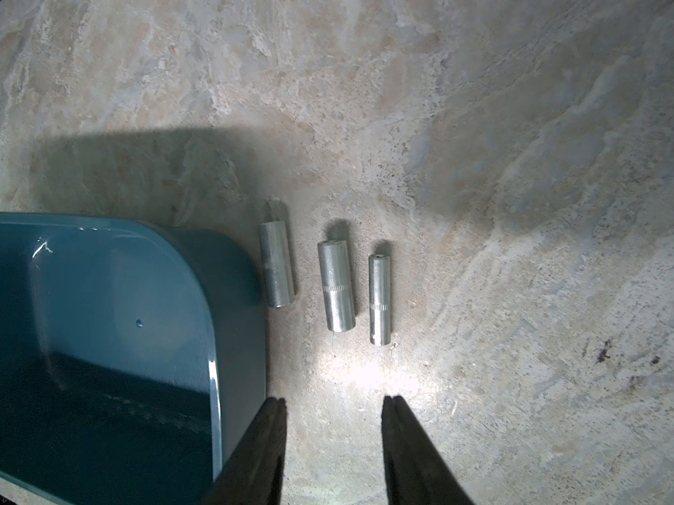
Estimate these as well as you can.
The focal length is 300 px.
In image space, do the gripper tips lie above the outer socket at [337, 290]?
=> No.
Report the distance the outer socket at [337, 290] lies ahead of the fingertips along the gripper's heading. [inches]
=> 2.8 in.
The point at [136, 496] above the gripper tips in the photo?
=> No.
